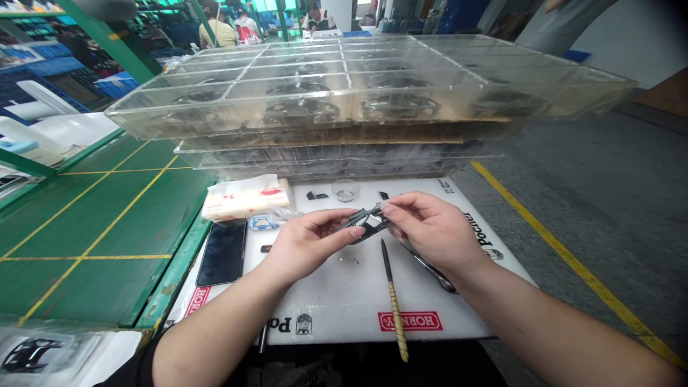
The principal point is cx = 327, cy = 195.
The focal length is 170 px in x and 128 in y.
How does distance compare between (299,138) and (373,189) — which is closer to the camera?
(299,138)

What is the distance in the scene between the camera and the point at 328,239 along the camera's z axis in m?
0.20

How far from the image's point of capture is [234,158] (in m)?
0.32

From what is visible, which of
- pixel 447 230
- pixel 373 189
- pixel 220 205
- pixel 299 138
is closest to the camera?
pixel 447 230

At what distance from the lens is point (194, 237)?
1.248ft

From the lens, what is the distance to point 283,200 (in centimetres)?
35.4

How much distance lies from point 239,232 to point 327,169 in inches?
10.09

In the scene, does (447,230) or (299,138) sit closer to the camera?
(447,230)

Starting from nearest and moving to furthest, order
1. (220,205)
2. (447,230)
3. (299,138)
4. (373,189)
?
(447,230), (299,138), (220,205), (373,189)

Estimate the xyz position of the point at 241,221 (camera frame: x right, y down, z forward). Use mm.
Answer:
(-191, 77, 378)

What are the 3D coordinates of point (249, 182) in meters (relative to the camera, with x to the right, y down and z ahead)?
(-0.158, -0.035, 0.343)

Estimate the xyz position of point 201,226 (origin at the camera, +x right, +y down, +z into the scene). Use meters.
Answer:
(-0.296, 0.096, 0.398)

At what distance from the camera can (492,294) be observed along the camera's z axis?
0.616 feet

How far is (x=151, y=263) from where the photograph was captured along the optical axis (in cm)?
35.1

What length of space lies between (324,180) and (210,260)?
335 millimetres

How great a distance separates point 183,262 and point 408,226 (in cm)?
43.4

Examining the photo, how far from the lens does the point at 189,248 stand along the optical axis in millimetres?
362

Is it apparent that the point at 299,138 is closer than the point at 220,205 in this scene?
Yes

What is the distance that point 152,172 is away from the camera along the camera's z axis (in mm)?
555

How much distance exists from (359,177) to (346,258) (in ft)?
0.84

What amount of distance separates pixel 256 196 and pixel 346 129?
243mm

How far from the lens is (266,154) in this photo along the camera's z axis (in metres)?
0.30

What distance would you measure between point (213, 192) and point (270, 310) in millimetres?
290
